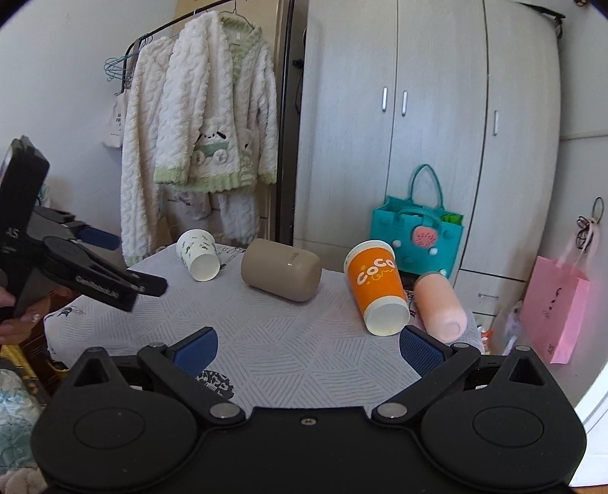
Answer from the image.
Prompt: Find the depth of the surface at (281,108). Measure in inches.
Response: About 39.4 inches

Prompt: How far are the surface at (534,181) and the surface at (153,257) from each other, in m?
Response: About 1.281 metres

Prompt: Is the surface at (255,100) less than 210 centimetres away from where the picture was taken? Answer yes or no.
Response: Yes

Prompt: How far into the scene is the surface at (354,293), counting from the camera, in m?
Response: About 0.413 metres

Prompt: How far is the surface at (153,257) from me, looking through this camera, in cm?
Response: About 50.9 centimetres

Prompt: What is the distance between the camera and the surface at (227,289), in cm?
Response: About 44.1 centimetres

